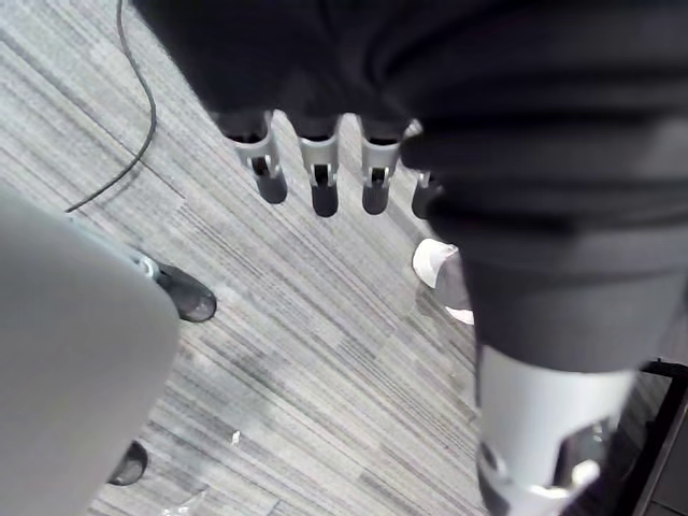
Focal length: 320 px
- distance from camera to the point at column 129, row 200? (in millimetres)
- 520 millimetres.
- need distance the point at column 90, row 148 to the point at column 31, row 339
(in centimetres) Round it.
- 50 centimetres.
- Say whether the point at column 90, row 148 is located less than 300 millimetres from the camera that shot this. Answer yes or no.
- No.
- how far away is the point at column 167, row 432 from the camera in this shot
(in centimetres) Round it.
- 53 centimetres.
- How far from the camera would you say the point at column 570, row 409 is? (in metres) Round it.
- 0.06 metres.
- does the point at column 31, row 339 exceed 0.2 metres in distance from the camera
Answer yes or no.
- No.
